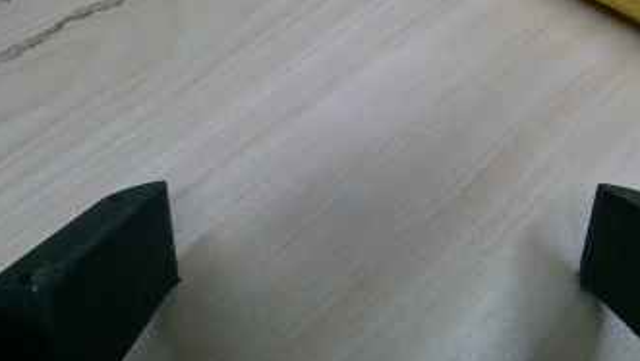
Query: Between the spot at pixel (571, 294) and the spot at pixel (604, 58), what's closest to the camera?
A) the spot at pixel (571, 294)
B) the spot at pixel (604, 58)
Result: A
Query: How long would a straight line from the spot at pixel (447, 180) to the spot at pixel (604, 58) be?
A) 0.13m
B) 0.07m
Result: B
Query: please estimate depth for the spot at pixel (573, 217)
A) 0.15m
B) 0.10m
Result: B
Query: Work out how far the spot at pixel (573, 217) is from the spot at pixel (316, 99).
A) 0.07m
B) 0.15m
Result: A
Query: How much distance separates the camera from the spot at pixel (447, 180)?
A) 0.11m
B) 0.20m
C) 0.36m
Result: A
